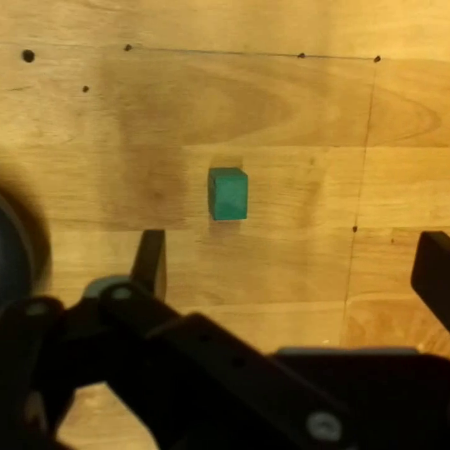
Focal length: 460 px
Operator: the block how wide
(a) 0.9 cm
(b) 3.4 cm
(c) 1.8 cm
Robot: (b) 3.4 cm
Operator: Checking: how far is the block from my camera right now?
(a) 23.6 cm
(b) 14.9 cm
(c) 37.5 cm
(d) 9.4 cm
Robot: (c) 37.5 cm
